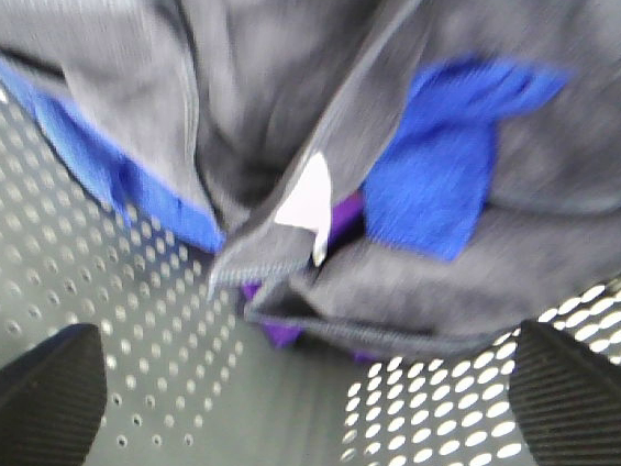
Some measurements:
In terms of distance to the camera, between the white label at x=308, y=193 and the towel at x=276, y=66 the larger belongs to the towel.
